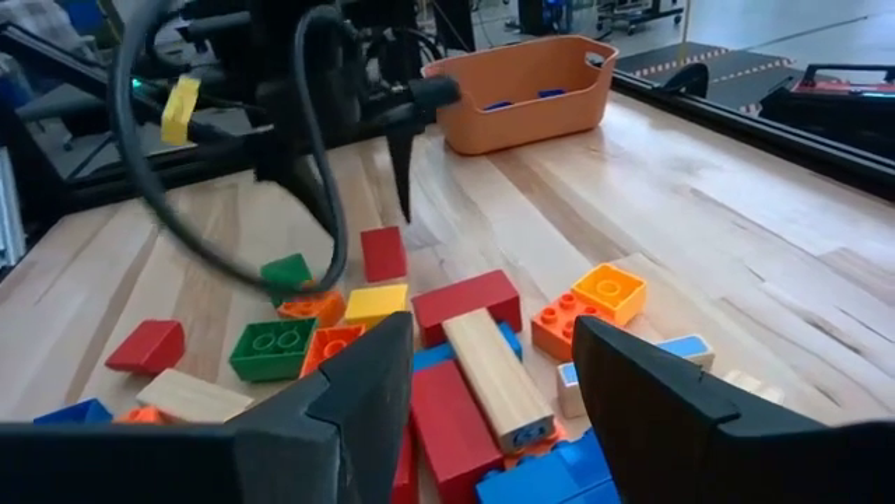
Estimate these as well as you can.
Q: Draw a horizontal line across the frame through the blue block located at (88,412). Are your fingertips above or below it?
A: above
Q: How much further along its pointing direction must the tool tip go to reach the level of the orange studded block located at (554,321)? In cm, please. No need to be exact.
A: 13 cm
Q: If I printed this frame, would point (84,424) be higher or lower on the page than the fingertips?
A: lower
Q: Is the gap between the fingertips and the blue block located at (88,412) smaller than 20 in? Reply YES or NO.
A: YES
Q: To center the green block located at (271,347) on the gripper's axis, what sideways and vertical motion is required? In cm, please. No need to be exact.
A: left by 12 cm; down by 9 cm
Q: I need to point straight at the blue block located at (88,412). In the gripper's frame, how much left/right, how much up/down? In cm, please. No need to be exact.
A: left by 21 cm; down by 11 cm
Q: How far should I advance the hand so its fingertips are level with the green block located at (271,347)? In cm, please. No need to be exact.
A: 14 cm
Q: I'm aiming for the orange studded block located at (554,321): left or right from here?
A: right
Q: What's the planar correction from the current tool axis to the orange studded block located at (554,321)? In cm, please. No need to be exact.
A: right by 5 cm; down by 7 cm
